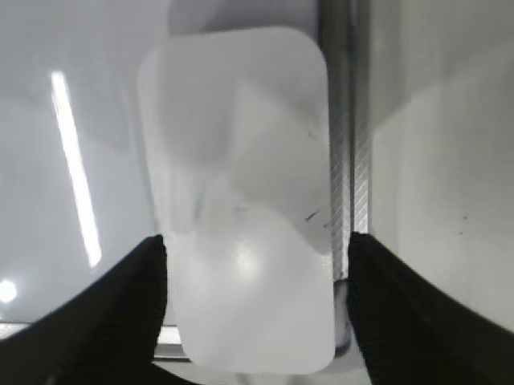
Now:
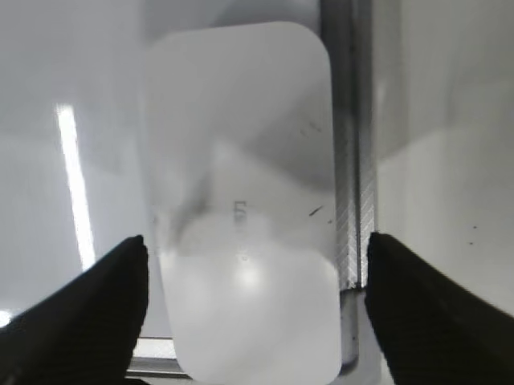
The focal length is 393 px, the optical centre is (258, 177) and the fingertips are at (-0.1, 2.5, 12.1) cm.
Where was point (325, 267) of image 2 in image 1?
[319, 260]
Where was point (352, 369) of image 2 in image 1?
[345, 351]
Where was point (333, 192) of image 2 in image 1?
[328, 199]
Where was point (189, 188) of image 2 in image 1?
[193, 185]
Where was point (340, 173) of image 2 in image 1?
[335, 173]
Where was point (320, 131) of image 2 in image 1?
[316, 138]
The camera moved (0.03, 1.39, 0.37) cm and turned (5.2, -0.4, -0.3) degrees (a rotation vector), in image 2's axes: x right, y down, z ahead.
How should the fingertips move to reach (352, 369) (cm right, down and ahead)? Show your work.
Same point in image 1: (345, 351)
Lens distortion: small
Without the rotation = (345, 351) rotated by (-5.2, 0.4, 0.3) degrees = (351, 396)
Parallax in y = 396 - 369 = 27 px
Pixels from centre = 396 - 177 = 219 px
Depth = (focal length × move down - pixels from centre × move ahead) / parallax = (393 × 1.39 - 219 × 0.37) / 27 = (546.27 - 81.03) / 27 = 465.24 / 27 = 17.2 cm
Right of the camera ≈ 4.0 cm
Down from the camera ≈ 8.3 cm
From the fingertips = (right, down, depth) - fingertips = (4.0, 8.3, 17.2) - (-0.1, 2.5, 12.1) = (4.1, 5.8, 5.1) cm
Between the fingers? no
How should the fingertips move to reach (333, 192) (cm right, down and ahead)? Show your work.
Same point in image 1: (328, 199)
Lens distortion: small
Without the rotation = (328, 199) rotated by (-5.2, 0.4, 0.3) degrees = (331, 235)
Parallax in y = 235 - 192 = 43 px
Pixels from centre = 235 - 177 = 58 px
Depth = (focal length × move down - pixels from centre × move ahead) / parallax = (393 × 1.39 - 58 × 0.37) / 43 = (546.27 - 21.46) / 43 = 524.81 / 43 = 12.2 cm
Right of the camera = (x - centre x) × depth / focal length = (333 - 258) × 12.2 / 393 = 2.3 cm
Down from the camera = (y - centre y) × depth / focal length = (192 - 177) × 12.2 / 393 = 0.5 cm
From the fingertips = (right, down, depth) - fingertips = (2.3, 0.5, 12.2) - (-0.1, 2.5, 12.1) = (2.4, -2.0, 0.1) cm
Between the fingers? no
